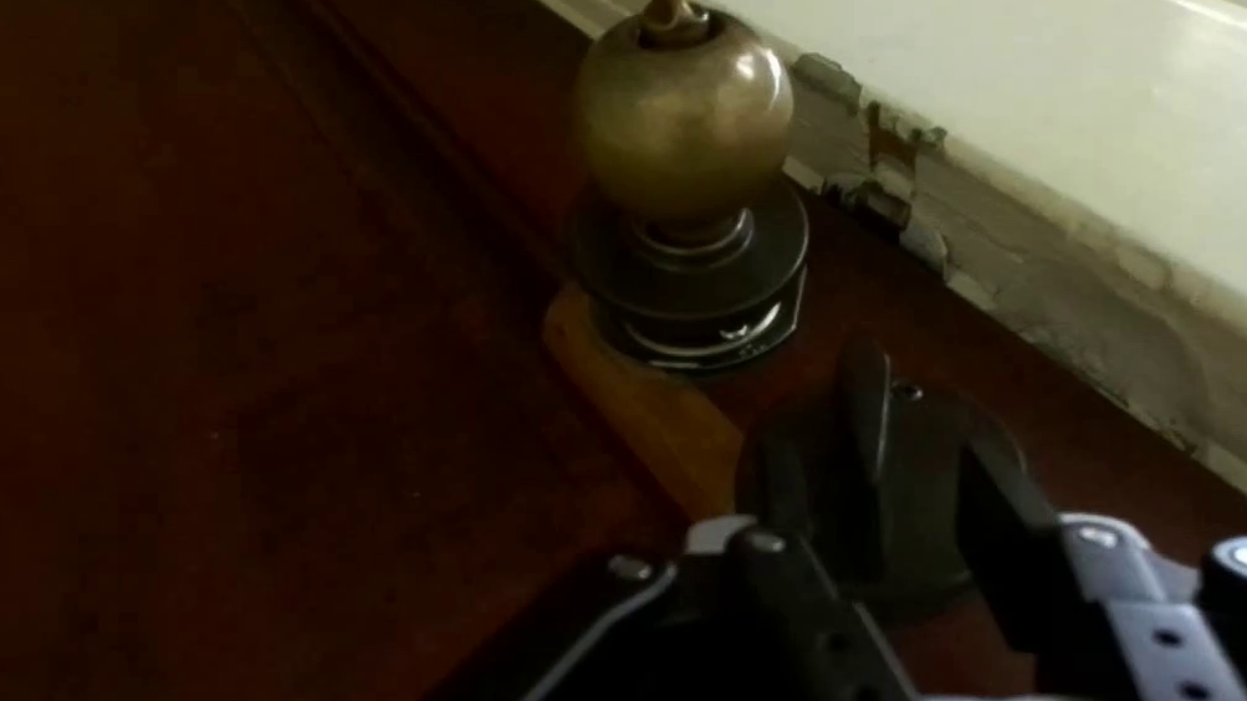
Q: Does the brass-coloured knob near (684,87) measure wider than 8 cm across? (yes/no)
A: No.
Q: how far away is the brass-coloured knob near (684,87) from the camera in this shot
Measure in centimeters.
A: 20.0 cm.
